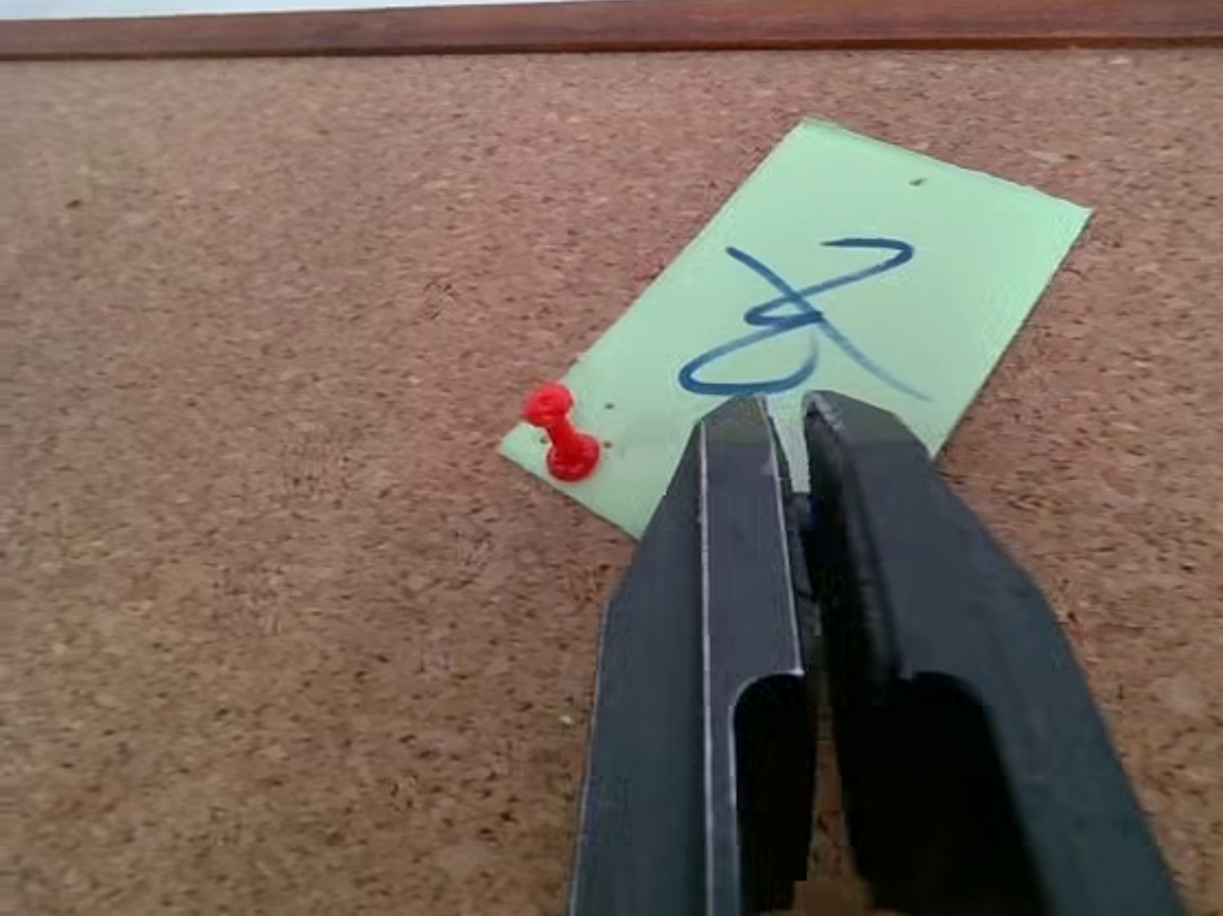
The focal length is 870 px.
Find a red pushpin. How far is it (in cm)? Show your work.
Location: (564, 430)
Opposite edges: (535, 388), (587, 477)
Size in the image = √((587 - 535)² + (477 - 388)²) = 103 px
Real size ≈ 1.4 cm
Distance = focal length × real size / size in the image = 870 × 1.4 / 103 = 11.8 cm
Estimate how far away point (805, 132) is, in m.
0.156
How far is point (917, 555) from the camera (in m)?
0.068
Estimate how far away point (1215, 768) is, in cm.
8.5
